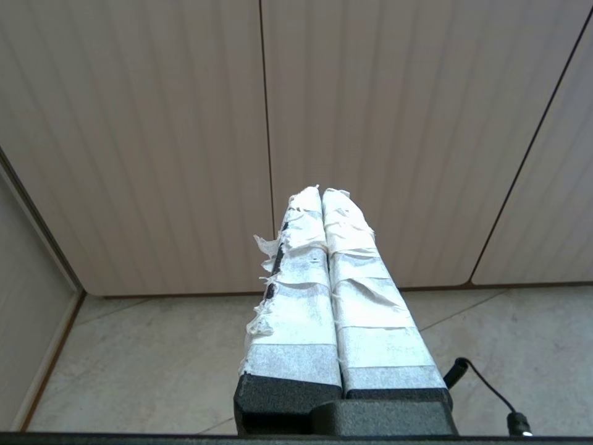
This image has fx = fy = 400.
Q: Give the depth of the point at column 73, row 365 relative to the camera. Give it in cm. Reply in plain English.
A: I'd say 80.6 centimetres.
Q: Give the depth of the point at column 138, row 154 relative to the camera. Give it in cm. Reply in plain English.
A: I'd say 63.6 centimetres.
Q: Give the depth of the point at column 543, row 248 relative to the camera. Give it in cm. Reply in plain English.
A: I'd say 82.5 centimetres.
